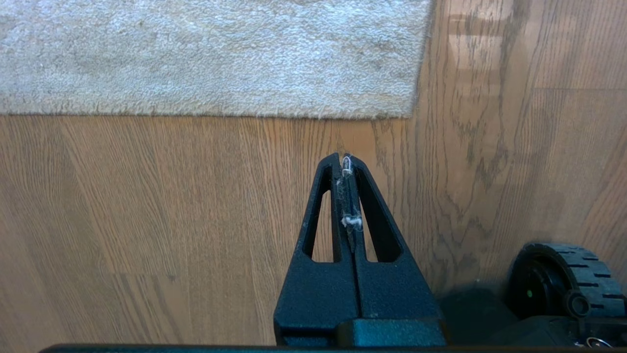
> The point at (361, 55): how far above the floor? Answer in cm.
2.0
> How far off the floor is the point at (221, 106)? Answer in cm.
1.7
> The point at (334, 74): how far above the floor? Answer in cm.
2.2
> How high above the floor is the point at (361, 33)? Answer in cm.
1.7
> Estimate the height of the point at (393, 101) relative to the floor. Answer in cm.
1.9
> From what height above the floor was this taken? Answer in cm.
42.8
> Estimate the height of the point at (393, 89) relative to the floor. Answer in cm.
1.9
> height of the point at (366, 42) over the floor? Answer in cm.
1.8
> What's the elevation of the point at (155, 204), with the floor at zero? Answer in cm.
0.0
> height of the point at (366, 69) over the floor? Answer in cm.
2.2
